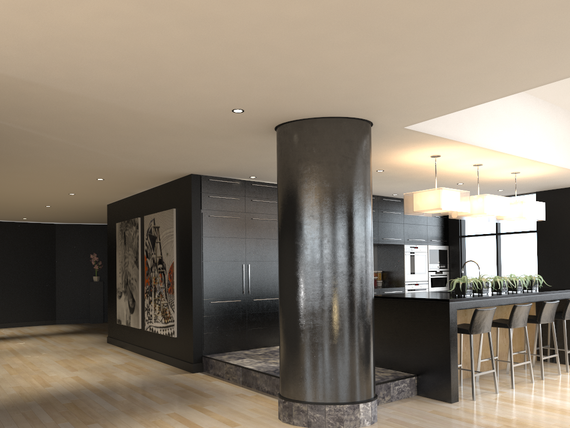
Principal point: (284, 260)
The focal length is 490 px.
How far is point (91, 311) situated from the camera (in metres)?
13.3

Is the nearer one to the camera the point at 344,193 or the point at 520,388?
the point at 344,193

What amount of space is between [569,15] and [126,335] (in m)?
8.04

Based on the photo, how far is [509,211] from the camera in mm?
6375

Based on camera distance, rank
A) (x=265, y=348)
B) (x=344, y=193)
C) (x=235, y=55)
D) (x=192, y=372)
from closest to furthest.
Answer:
(x=235, y=55) < (x=344, y=193) < (x=192, y=372) < (x=265, y=348)

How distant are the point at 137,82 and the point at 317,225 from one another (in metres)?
1.85

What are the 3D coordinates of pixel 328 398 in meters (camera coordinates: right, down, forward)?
(0.38, 1.20, 4.30)

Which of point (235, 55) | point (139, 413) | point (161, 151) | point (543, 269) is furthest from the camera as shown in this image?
point (543, 269)

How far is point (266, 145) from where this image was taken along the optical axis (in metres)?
5.31

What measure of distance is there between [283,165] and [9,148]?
10.1ft

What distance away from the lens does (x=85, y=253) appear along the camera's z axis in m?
13.6

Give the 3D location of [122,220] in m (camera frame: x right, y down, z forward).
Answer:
(-2.99, -0.74, 9.04)

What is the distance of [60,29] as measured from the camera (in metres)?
2.71

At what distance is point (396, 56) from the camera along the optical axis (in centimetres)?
311

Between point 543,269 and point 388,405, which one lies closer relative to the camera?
point 388,405

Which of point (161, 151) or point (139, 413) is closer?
point (139, 413)

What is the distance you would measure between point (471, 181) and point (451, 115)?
9.31 feet

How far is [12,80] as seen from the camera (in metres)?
3.42

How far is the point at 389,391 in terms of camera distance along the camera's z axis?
201 inches

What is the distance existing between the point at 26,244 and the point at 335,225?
11.2m

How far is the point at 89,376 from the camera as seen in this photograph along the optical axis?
6596 mm

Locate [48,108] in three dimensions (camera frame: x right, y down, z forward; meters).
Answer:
(-1.93, -1.25, 4.01)

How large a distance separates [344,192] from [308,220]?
1.32 ft
